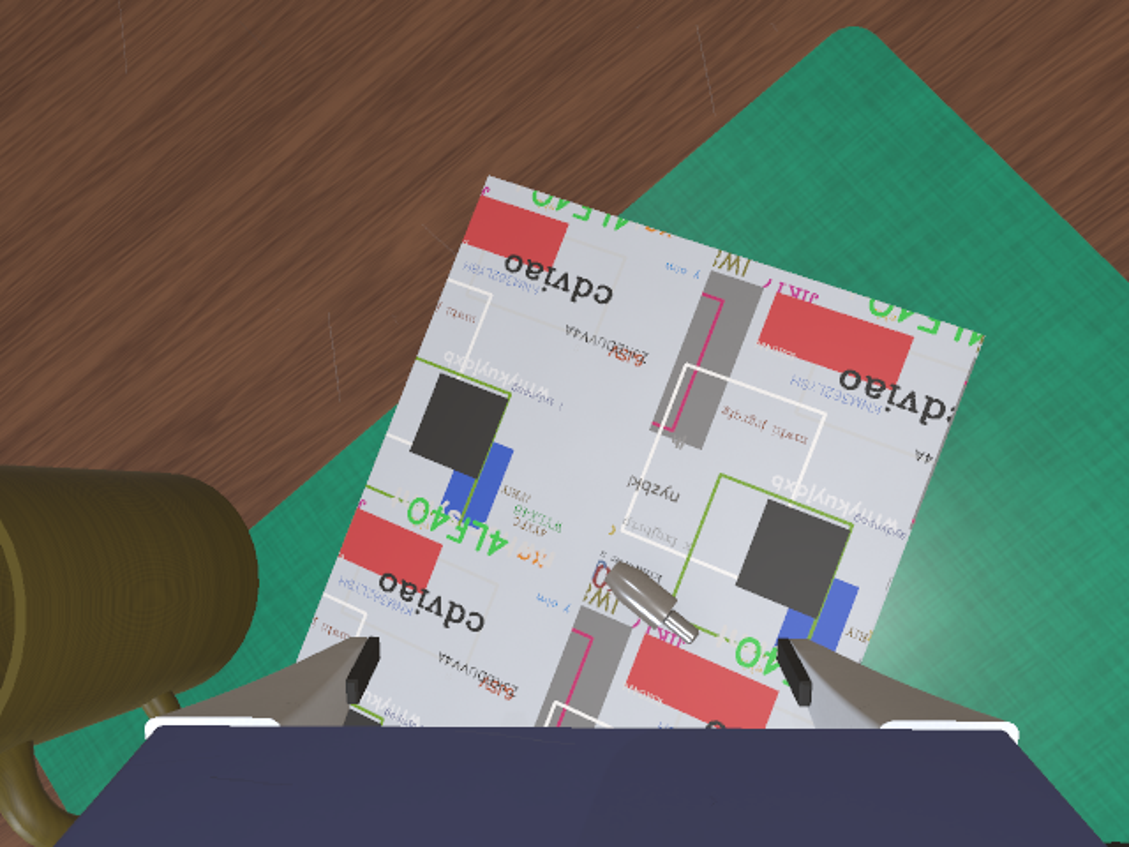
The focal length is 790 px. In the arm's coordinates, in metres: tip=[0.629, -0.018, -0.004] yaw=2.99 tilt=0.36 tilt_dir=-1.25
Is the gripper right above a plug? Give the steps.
Plug: at (648, 600)
Going straight down, the gripper lands at: (621, 599)
Error right in the image ≈ 0.008 m
Error up in the image ≈ 0.000 m
Image right, in the arm's axes = (cos(yaw), sin(yaw)) = (cos(2.99), sin(2.99)) = (-0.989, 0.151)
Image up, in the arm's axes = (-sin(yaw), cos(yaw)) = (-0.151, -0.989)
Move = error right · image right + error up · image up = 0.008 · (-0.989, 0.151) + 0.000 · (-0.151, -0.989) = (-0.008, 0.001) m
New position = tip + move = (0.629, -0.018) + (-0.008, 0.001) = (0.621, -0.017) m
Distance to move = √((-0.008)² + 0.001²) = 0.008 m
Lined up (within 0.02 m)? 0.008 < 0.02, so yes
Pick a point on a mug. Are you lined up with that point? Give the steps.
Mug: at (108, 609)
Going straight down, the gripper lands at: (621, 599)
Error right in the image ≈ -0.135 m
Error up in the image ≈ 0.000 m
Image right, in the arm's axes = (cos(yaw), sin(yaw)) = (cos(2.99), sin(2.99)) = (-0.989, 0.151)
Image up, in the arm's axes = (-sin(yaw), cos(yaw)) = (-0.151, -0.989)
Move = error right · image right + error up · image up = -0.135 · (-0.989, 0.151) + 0.000 · (-0.151, -0.989) = (0.134, -0.020) m
New position = tip + move = (0.629, -0.018) + (0.134, -0.020) = (0.763, -0.038) m
Distance to move = √(0.134² + (-0.020)²) = 0.135 m
Lined up (within 0.02 m)? 0.135 ≥ 0.02, so no
